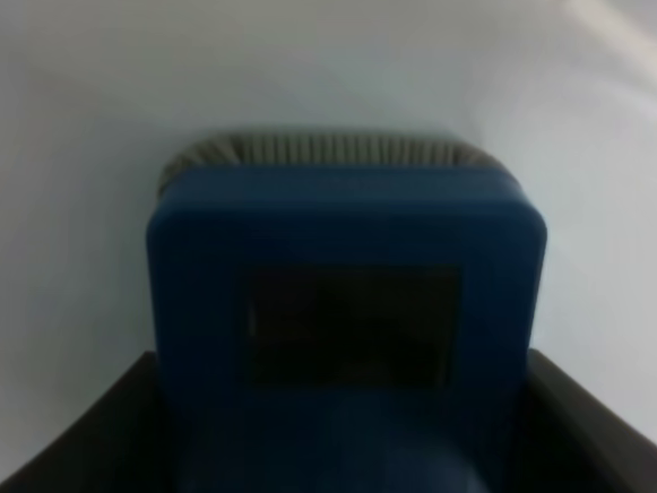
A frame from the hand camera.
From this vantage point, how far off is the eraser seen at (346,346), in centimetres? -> 10.0
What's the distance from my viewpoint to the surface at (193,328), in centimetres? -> 9.8
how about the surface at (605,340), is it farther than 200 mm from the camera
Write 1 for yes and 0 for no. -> 0
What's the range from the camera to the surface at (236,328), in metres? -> 0.098
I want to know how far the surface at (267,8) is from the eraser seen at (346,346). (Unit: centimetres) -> 5.3
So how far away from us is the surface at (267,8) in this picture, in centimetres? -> 10.7
